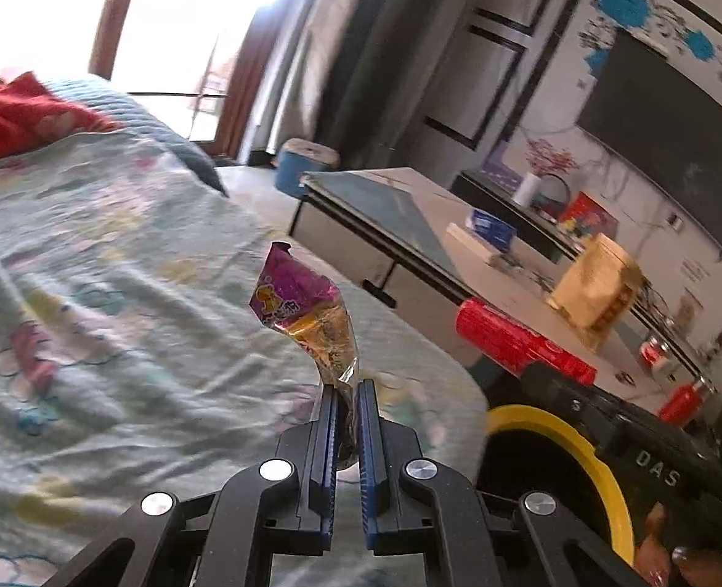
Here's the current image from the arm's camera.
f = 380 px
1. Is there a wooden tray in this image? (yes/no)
no
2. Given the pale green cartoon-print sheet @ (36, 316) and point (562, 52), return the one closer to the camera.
pale green cartoon-print sheet @ (36, 316)
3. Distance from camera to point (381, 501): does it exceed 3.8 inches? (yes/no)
no
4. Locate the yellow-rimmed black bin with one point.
(559, 438)
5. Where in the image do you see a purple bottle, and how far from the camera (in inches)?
not visible
